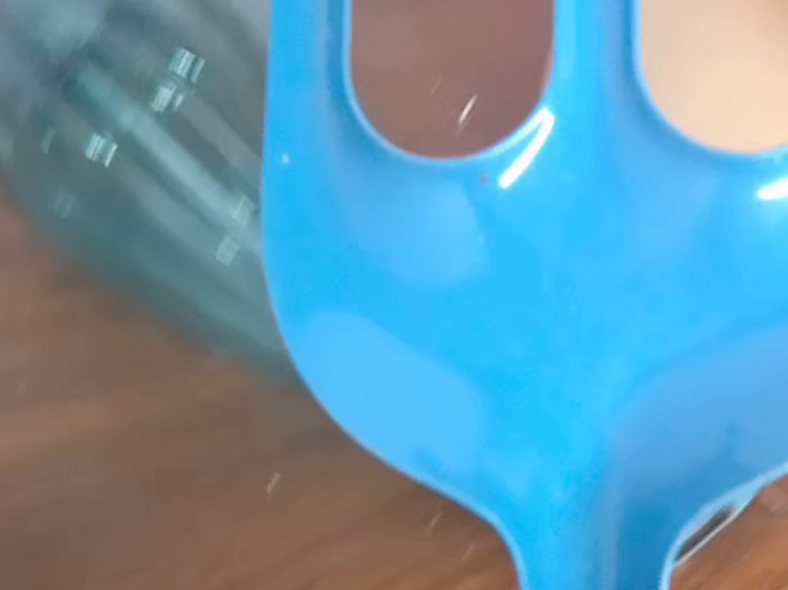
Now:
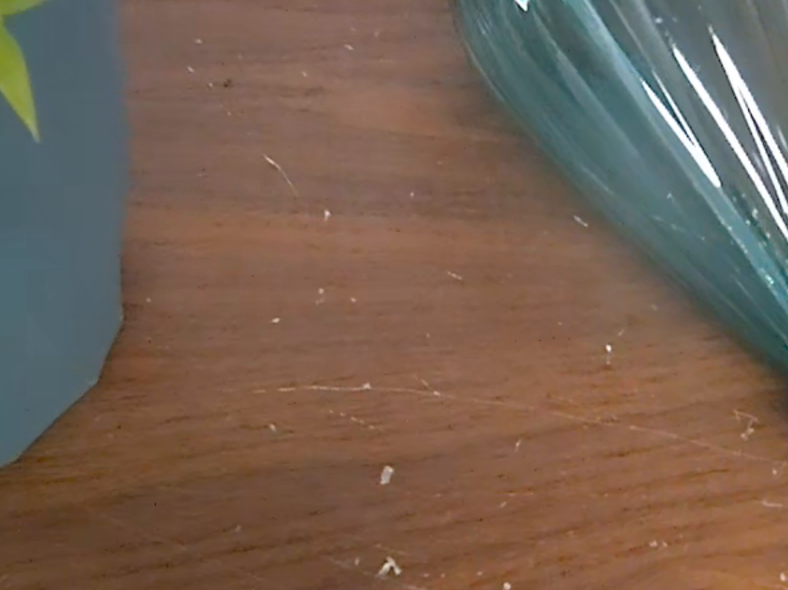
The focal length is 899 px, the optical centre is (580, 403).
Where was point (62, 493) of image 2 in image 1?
out of view
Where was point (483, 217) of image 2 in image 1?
[114, 384]
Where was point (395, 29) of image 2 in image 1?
out of view
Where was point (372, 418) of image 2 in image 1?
out of view
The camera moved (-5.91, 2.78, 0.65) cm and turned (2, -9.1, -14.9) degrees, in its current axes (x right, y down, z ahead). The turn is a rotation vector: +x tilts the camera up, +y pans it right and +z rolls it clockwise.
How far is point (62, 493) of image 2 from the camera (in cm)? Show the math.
Match in image 1: out of view, so can't triangulate
Estimated depth ≈ 21.3 cm
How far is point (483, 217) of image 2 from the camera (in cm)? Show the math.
Match in image 1: (114, 384)
Lens distortion: small, but non-square pixels can throw off triangulation
Estimated depth ≈ 27.4 cm
